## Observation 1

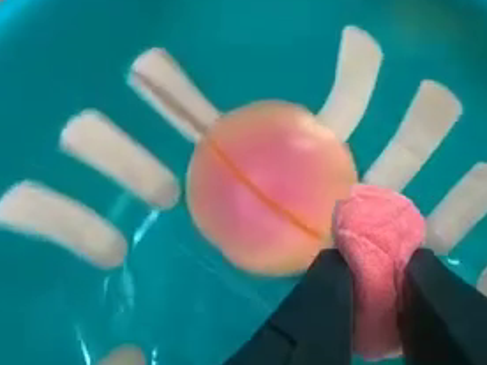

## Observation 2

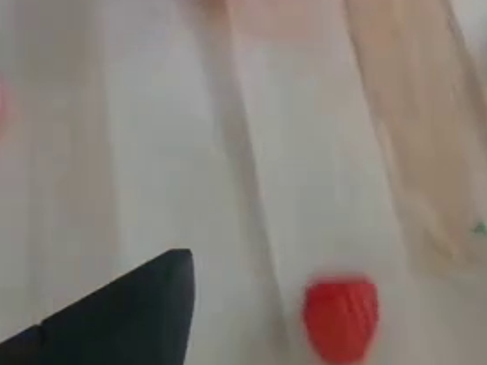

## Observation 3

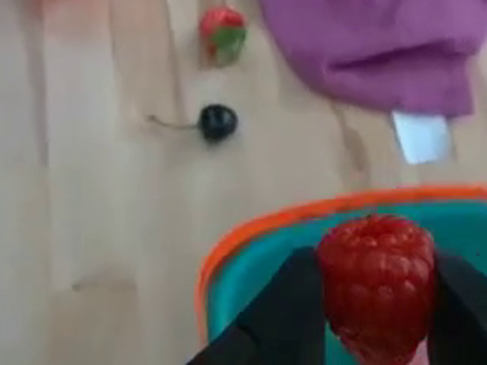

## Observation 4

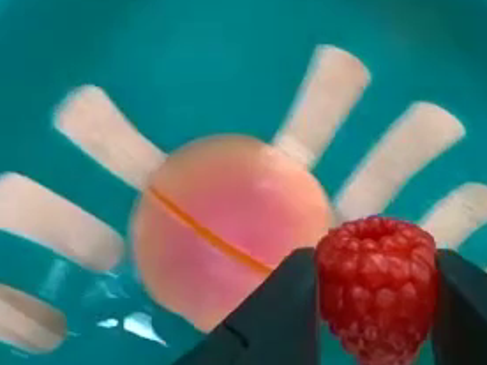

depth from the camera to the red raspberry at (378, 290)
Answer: 3.7 inches from the camera.
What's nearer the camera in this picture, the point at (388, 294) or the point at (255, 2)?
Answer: The point at (388, 294).
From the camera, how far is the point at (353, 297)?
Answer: I'd say 3.8 inches.
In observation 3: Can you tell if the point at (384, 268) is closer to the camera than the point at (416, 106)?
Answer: Yes.
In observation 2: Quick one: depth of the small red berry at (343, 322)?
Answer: Somewhere near 6.4 inches.
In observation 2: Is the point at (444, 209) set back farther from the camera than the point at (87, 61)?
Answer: No.
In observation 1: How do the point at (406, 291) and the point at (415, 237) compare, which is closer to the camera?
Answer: The point at (406, 291) sits closer.
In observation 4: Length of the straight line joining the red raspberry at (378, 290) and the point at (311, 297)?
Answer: Estimated: 0.6 inches.
